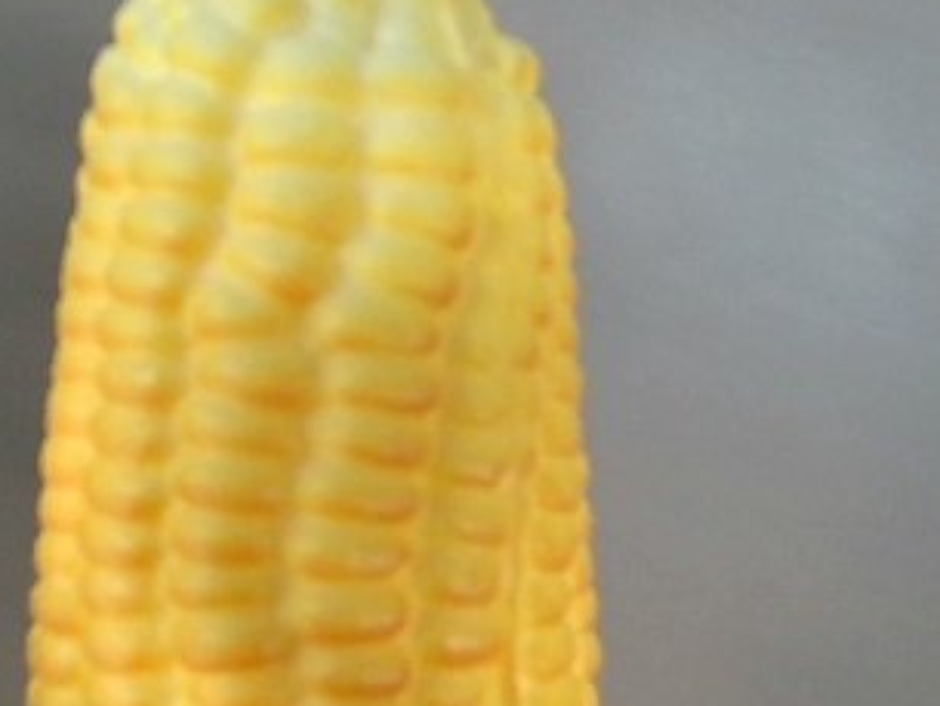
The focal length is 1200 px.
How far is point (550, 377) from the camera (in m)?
0.110
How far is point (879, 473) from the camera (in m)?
0.367
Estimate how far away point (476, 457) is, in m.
0.103
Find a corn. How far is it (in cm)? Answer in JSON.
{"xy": [315, 655], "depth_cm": 9.9}
